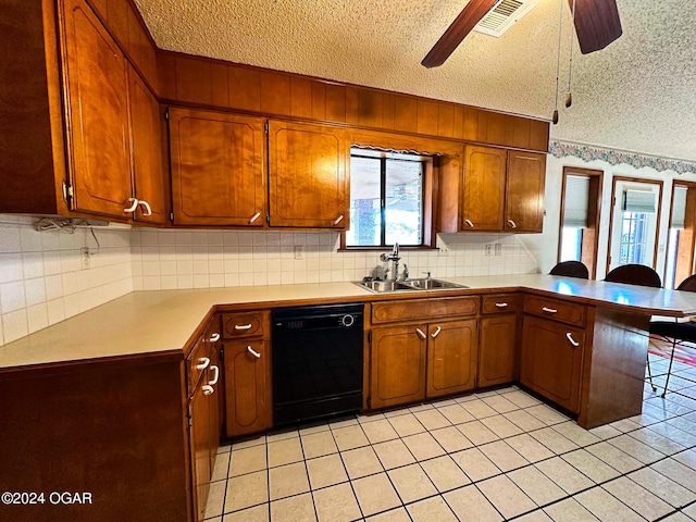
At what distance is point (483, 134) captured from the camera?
265 cm

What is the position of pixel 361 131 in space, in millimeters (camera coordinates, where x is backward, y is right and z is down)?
(-2285, 103, -989)

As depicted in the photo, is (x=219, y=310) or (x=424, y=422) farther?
(x=424, y=422)

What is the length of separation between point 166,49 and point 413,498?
2841 millimetres

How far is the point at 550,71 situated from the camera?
6.66 ft

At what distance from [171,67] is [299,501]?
8.30ft

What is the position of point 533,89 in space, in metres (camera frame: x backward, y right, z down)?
(-2.30, 1.42, -1.31)

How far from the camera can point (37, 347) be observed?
104 centimetres

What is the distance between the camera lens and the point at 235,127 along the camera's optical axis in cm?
197

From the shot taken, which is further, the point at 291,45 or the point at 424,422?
the point at 424,422

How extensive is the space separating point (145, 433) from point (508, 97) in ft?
10.2

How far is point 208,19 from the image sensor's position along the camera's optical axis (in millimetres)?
1564

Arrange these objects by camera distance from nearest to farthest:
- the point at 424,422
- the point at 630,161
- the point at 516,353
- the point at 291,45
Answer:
the point at 291,45 < the point at 424,422 < the point at 516,353 < the point at 630,161

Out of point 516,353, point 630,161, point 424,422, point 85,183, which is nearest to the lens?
point 85,183

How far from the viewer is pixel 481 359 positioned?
2439mm

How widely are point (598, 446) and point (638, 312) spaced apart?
0.88 metres

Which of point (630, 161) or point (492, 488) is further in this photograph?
point (630, 161)

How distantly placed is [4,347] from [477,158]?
3085 millimetres

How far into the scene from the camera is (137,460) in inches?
40.9

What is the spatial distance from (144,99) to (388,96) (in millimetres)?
1632

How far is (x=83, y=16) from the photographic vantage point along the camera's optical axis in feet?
3.35

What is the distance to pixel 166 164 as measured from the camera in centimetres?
187

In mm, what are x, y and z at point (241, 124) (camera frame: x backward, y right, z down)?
(-1984, -701, -902)
